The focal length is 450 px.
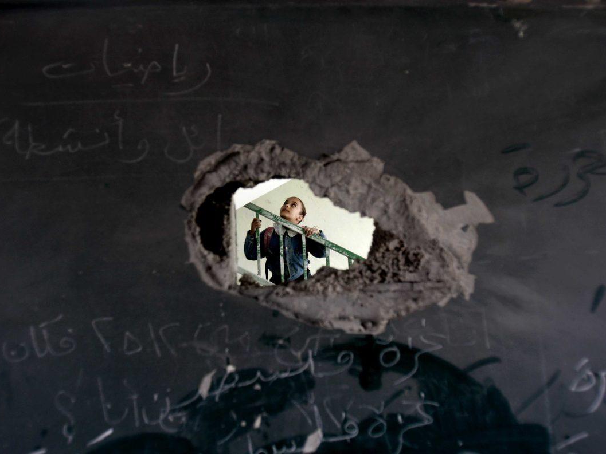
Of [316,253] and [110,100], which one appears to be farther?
[316,253]

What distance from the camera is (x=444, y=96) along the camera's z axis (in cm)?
222

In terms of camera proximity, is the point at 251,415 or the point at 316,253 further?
the point at 316,253

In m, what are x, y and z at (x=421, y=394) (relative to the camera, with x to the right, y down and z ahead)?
(0.54, 0.77, 2.07)

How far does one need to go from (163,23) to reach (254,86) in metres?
0.57

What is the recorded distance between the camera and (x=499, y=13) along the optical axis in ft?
7.58

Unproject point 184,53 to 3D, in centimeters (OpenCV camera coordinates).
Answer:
(-58, -86, 222)

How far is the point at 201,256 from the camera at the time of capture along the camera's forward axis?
2110 millimetres

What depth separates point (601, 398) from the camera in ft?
6.85

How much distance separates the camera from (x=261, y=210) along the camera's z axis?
4.09 m

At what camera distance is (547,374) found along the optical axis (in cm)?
209

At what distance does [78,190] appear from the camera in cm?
212

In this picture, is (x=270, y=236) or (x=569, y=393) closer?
(x=569, y=393)

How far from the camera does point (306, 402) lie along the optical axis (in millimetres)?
2047

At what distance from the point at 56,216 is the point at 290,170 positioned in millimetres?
1116

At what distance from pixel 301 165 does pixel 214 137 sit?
44 cm

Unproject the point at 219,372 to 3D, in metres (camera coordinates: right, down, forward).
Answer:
(-0.38, 0.66, 2.04)

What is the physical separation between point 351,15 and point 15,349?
7.39 ft

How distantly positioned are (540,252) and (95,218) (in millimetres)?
2107

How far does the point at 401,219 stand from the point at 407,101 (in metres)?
0.59

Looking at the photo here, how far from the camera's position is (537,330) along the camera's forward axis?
6.90 ft
